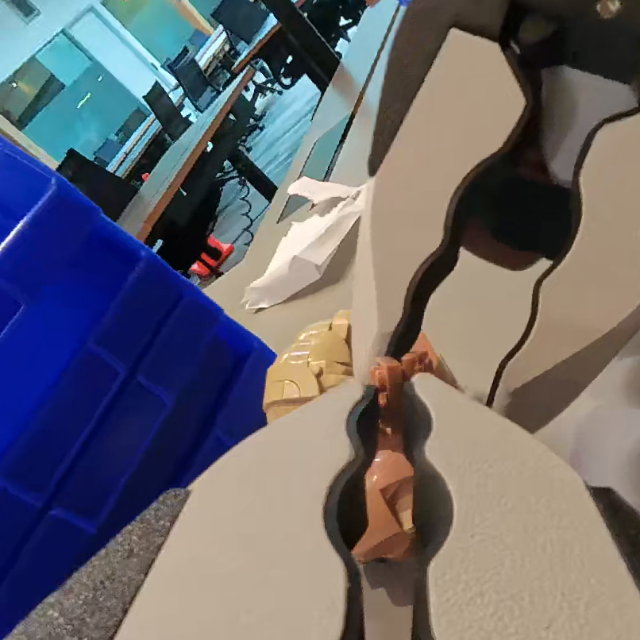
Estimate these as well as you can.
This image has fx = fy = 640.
- distance from camera to the surface at [386, 316] (centimeters): 15.7
- closer to camera (the surface at [570, 95] vs the surface at [615, 186]): surface at [615, 186]
- 3D dist the surface at [485, 34] to the surface at [302, 306] (centimeters): 36.7
- the surface at [572, 333] depth (from camera) (centimeters): 14.2
- estimated 3D distance, the surface at [570, 95] to the surface at [615, 186] (centimeters): 4.0
- the surface at [302, 306] z-depth (centimeters): 52.4
